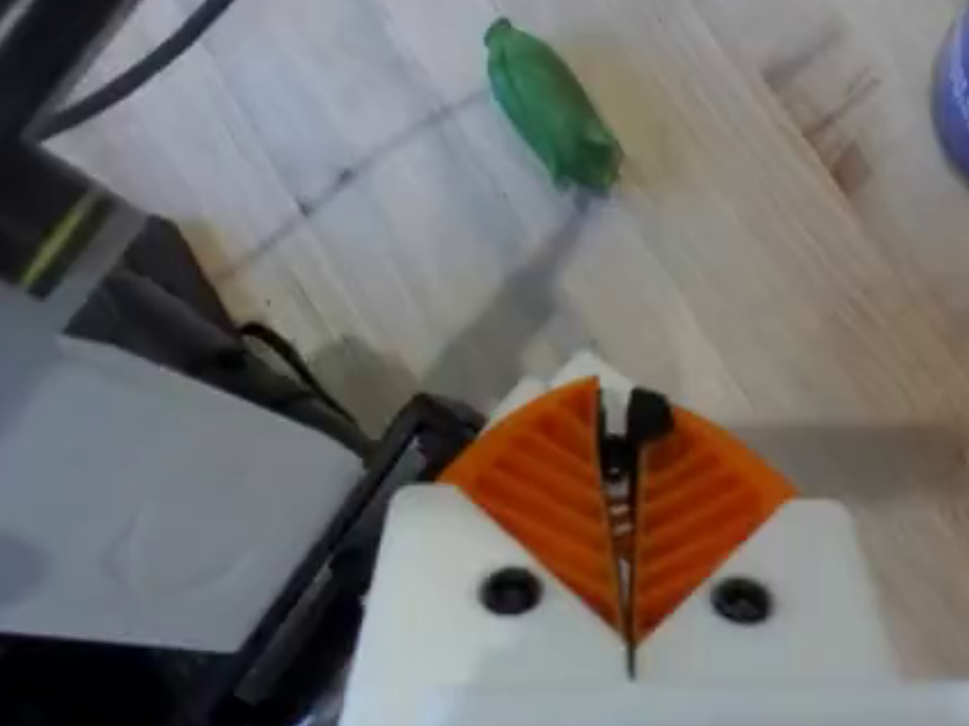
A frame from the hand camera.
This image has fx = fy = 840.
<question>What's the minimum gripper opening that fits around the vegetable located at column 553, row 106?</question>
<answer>1.4 in</answer>
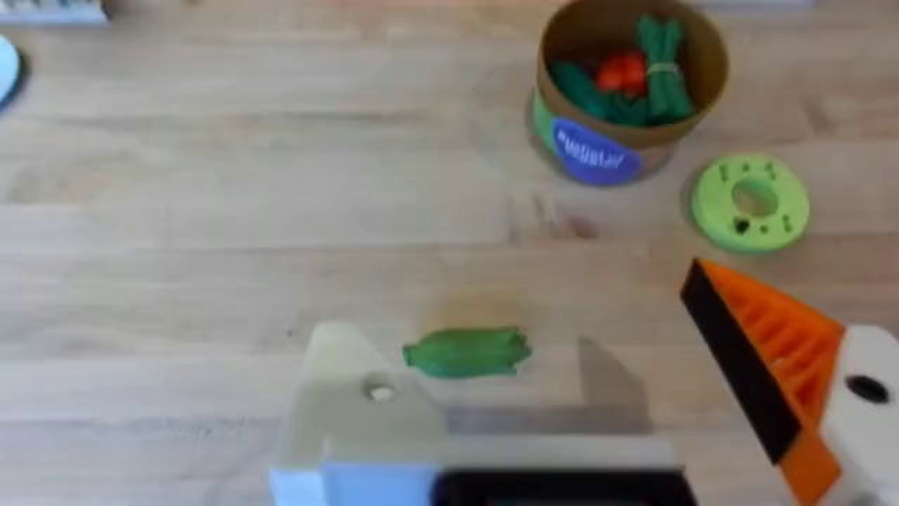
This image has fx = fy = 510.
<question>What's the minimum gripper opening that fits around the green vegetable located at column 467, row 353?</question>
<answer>1.4 in</answer>
